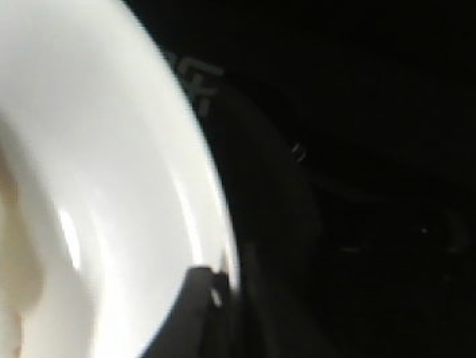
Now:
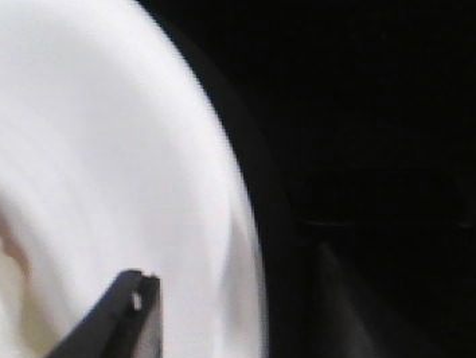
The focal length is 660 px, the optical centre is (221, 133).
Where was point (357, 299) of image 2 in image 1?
on the gripper
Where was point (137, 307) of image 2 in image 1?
on the gripper
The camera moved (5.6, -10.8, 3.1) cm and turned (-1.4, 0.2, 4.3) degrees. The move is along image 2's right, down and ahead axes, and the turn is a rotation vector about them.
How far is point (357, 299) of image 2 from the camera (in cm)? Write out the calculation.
Same point in image 1: it moves with the camera, so can't triangulate
Estimated depth ≈ 9.6 cm
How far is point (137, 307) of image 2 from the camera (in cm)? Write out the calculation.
Same point in image 1: it moves with the camera, so can't triangulate
Estimated depth ≈ 9.8 cm
